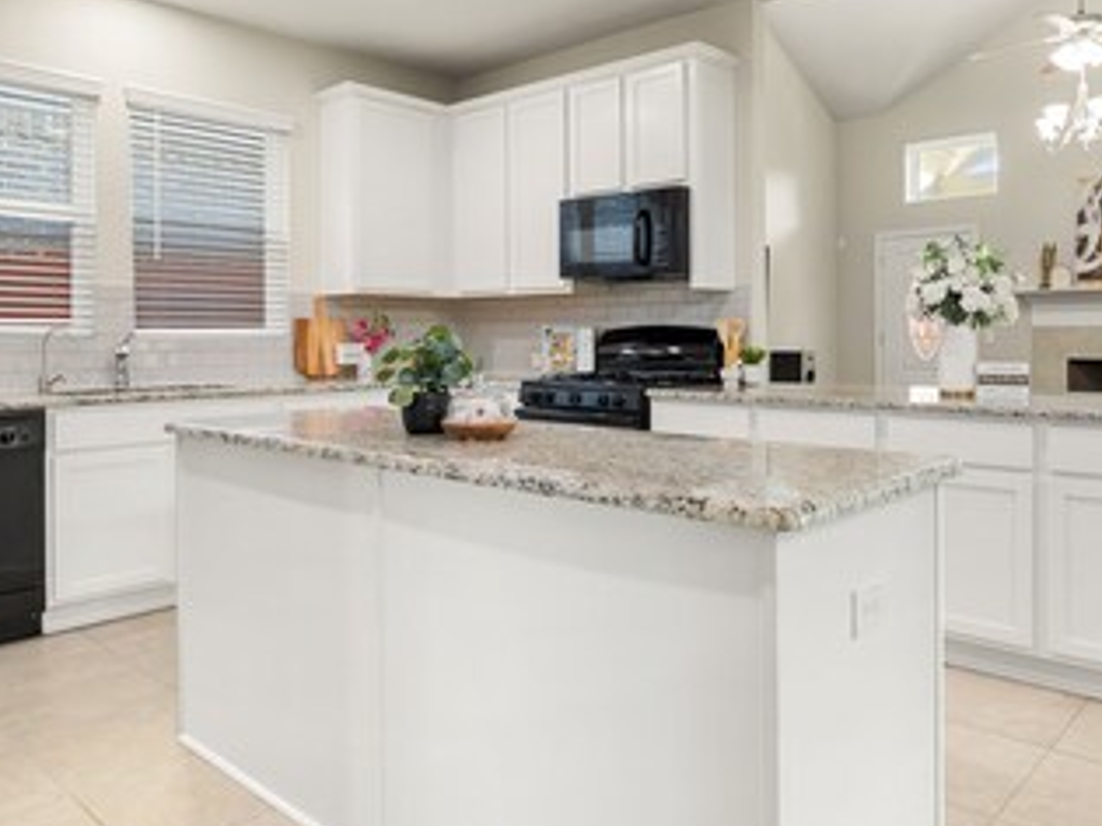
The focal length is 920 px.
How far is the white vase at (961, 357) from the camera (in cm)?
343.6
